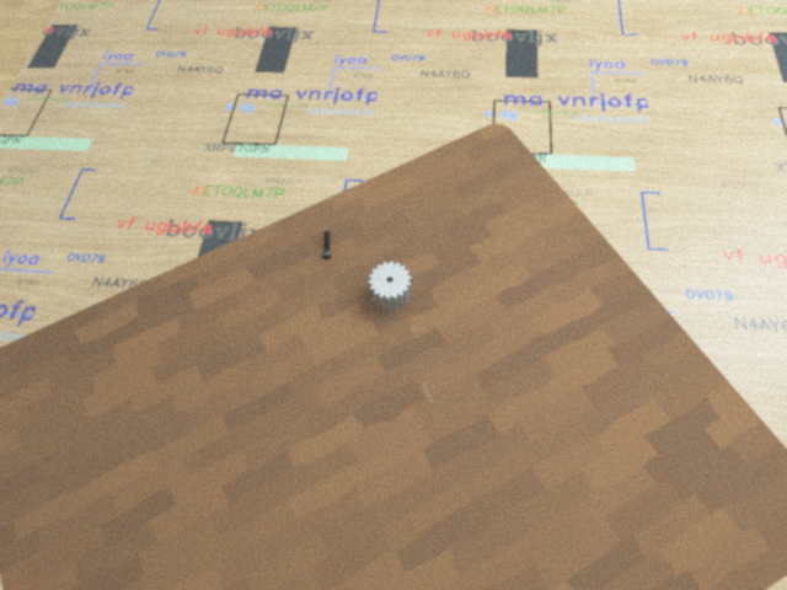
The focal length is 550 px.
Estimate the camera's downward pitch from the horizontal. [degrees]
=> 62
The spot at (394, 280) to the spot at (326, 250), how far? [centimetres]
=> 7
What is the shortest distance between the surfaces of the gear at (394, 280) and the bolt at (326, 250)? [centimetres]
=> 4
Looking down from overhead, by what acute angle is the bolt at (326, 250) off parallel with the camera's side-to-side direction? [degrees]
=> 88
